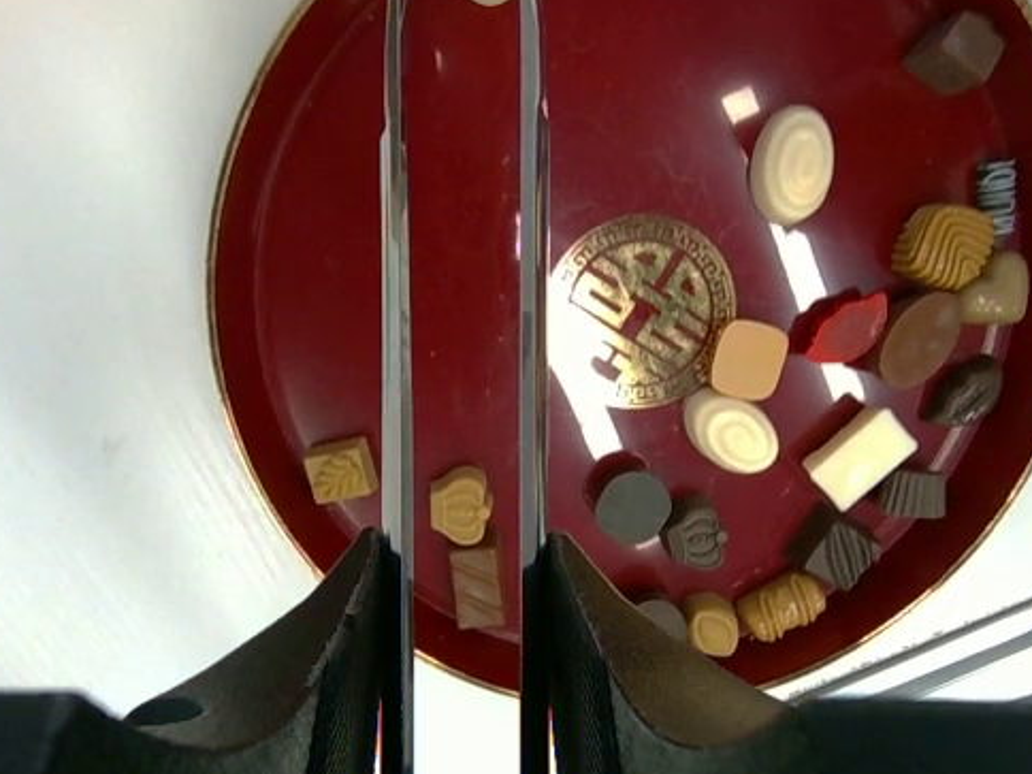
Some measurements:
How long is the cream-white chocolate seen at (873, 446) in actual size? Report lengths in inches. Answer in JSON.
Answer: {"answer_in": 1.4}
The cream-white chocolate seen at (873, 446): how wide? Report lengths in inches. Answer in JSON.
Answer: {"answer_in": 0.9}
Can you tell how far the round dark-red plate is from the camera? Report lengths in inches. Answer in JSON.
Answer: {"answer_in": 11.1}
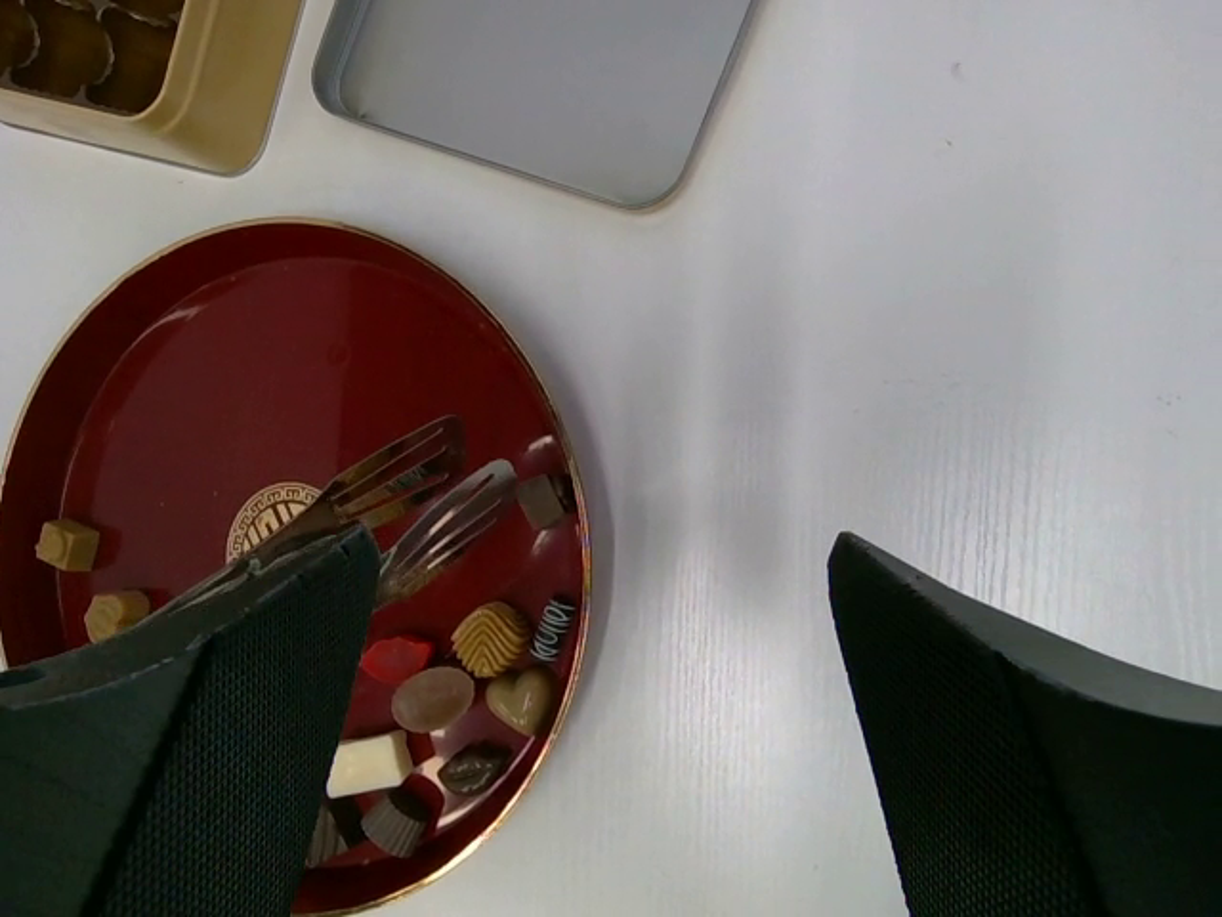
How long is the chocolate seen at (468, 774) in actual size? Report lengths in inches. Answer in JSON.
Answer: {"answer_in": 1.0}
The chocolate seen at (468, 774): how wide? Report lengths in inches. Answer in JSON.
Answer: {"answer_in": 0.7}
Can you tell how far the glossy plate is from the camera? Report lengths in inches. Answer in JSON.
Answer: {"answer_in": 13.9}
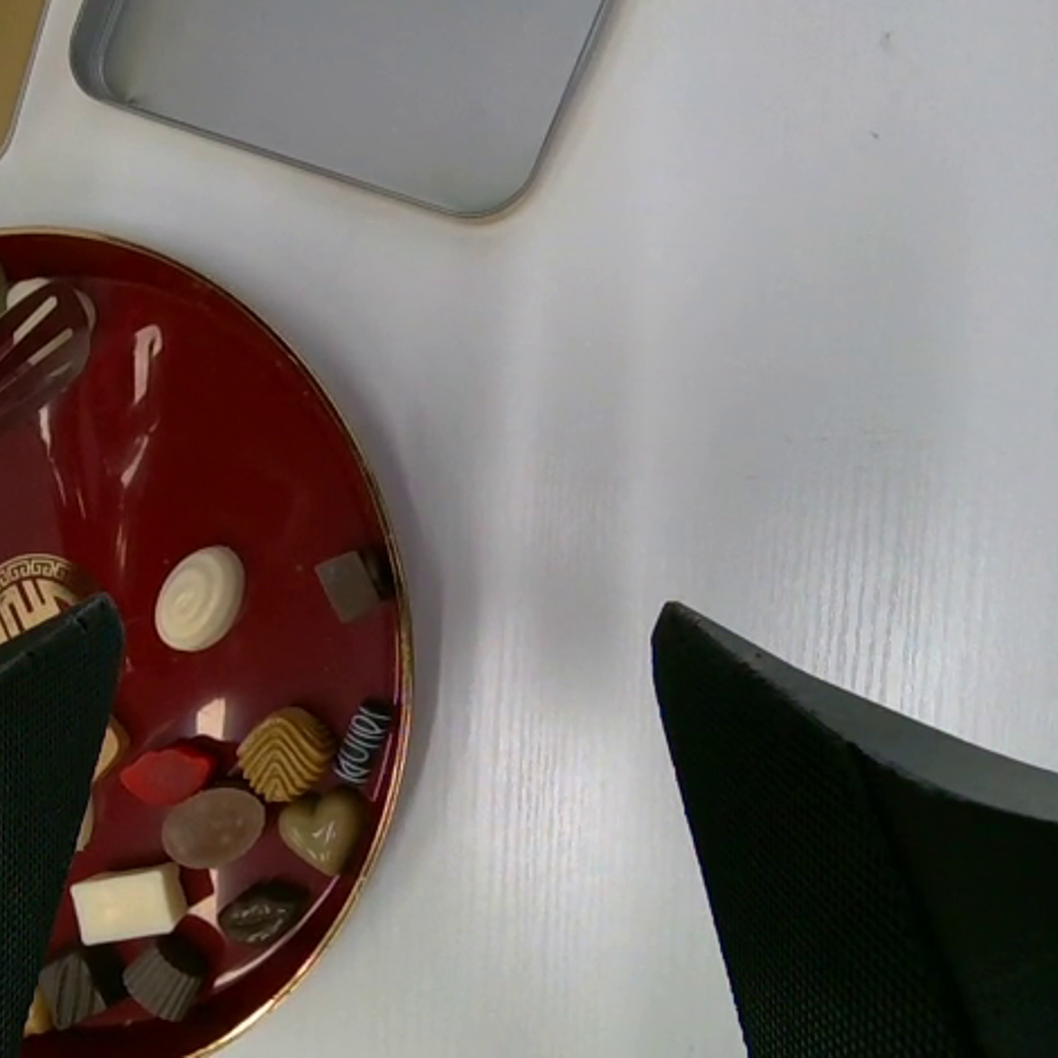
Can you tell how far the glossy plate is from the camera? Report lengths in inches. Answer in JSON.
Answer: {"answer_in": 12.3}
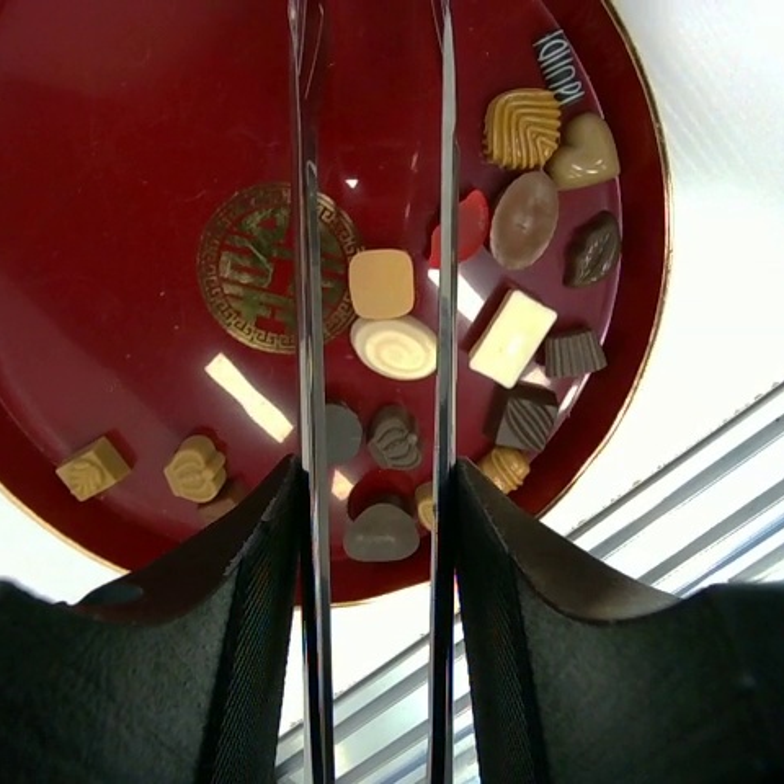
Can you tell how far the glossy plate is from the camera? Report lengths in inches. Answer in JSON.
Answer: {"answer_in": 9.8}
